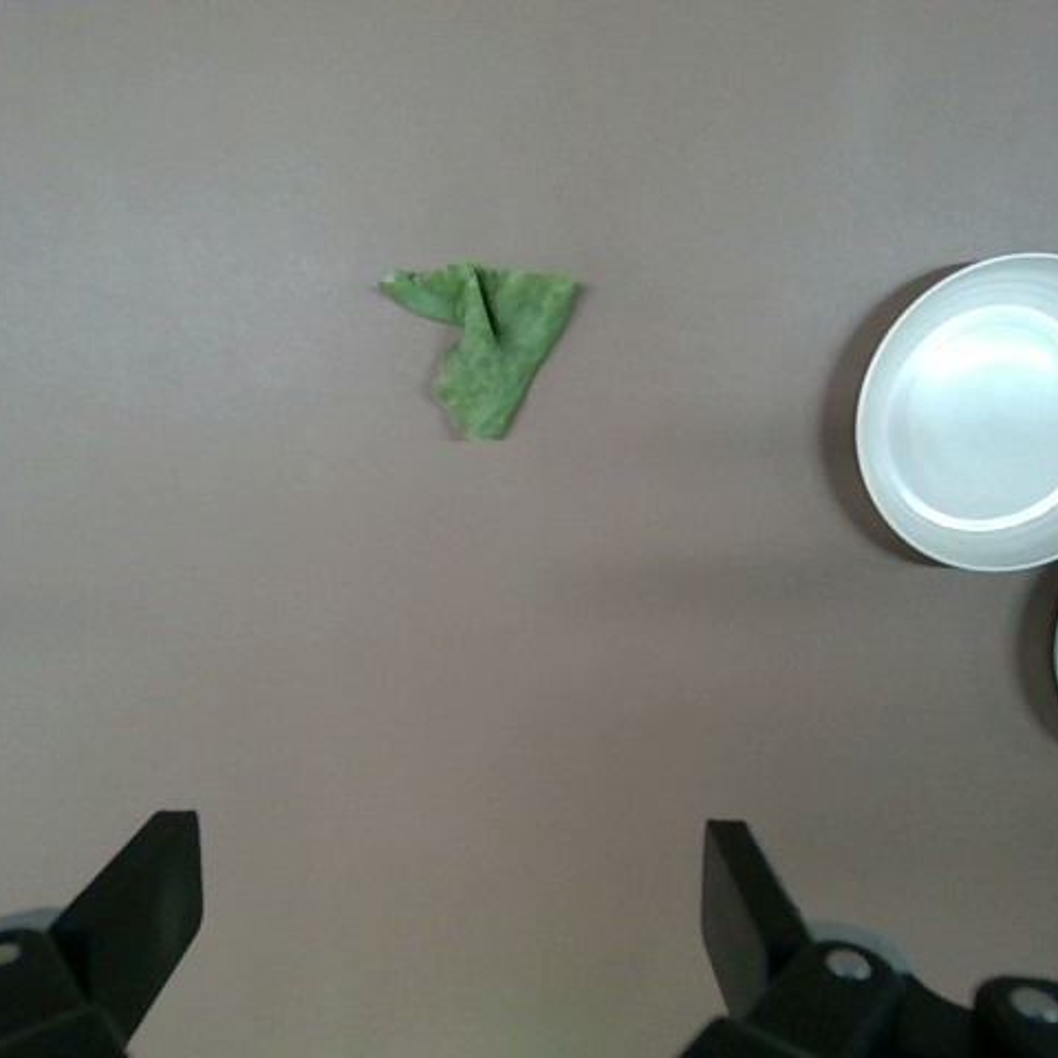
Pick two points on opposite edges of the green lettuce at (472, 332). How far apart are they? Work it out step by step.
Physical size ≈ 10.4 cm
Edge pixels: (459, 434), (482, 265)
Size in the image = √((482 − 459)² + (434 − 265)²) = 171 px
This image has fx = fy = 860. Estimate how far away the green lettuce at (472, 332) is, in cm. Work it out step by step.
Depth = focal length × physical size / size in the image = 860 × 10.4 / 171 = 52.3 cm
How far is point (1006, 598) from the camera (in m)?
0.578
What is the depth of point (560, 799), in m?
0.602
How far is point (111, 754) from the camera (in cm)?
59.1
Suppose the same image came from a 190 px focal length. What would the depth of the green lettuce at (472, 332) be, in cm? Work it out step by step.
Depth = focal length × physical size / size in the image = 190 × 10.4 / 171 = 11.6 cm
